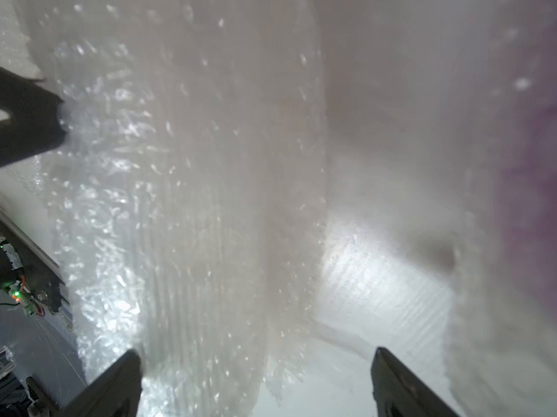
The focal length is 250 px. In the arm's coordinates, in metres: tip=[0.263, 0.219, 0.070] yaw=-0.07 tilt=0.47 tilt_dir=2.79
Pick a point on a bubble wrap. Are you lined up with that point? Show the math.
Bubble wrap: pixel (529, 322)
Spot straight below the gripper: (297, 281)
Error right in the image: about 0.098 m
Error up in the image: about 0.008 m (measured parallel to the ground, though from here the point appears below the landing spot)
Image right, in the arm's axes = (cos(yaw), sin(yaw)) = (cos(-0.07), sin(-0.07)) = (0.998, -0.070)
Image up, in the arm's axes = (-sin(yaw), cos(yaw)) = (0.070, 0.998)
Move = error right * image right + error up * image up = 0.098 * (0.998, -0.070) + 0.008 * (0.070, 0.998) = (0.098, 0.001) m
New position = tip + move = (0.263, 0.219) + (0.098, 0.001) = (0.361, 0.220) m
Distance to move = sqrt(0.098^2 + 0.001^2) = 0.098 m
Lined up (within 0.02 m)? 0.098 >= 0.02, so no
